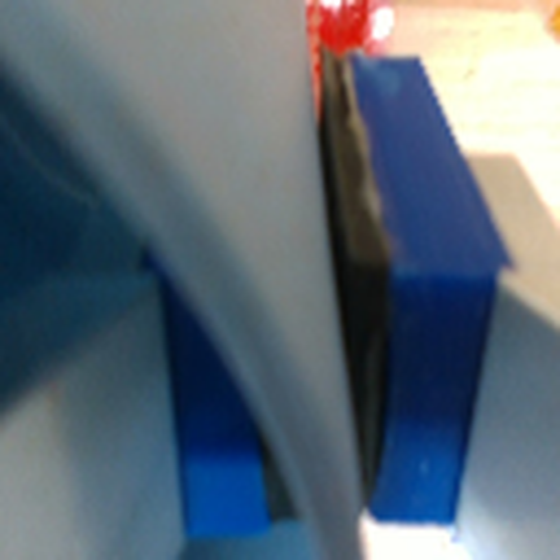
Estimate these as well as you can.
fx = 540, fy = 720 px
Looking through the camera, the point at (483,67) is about 336 mm away.
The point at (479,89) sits 341 mm from the camera.
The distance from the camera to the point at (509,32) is 328 mm.
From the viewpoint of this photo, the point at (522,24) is 327 mm away.
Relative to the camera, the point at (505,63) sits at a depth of 335 mm.
